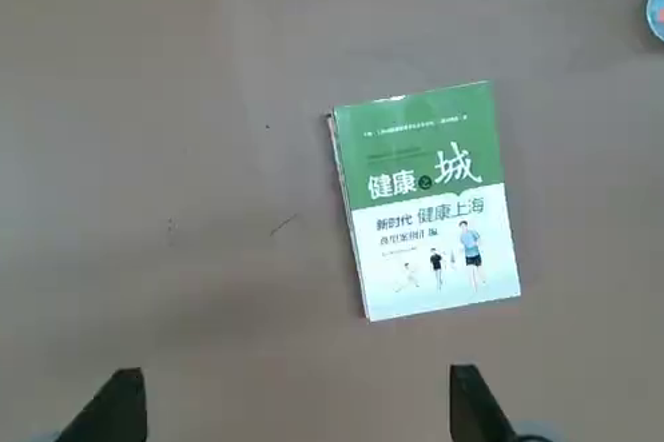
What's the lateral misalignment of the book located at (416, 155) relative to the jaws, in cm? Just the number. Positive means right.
+10.0
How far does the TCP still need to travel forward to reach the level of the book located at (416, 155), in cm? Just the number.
41.5
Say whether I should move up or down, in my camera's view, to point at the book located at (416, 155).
up
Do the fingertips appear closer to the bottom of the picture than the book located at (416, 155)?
yes
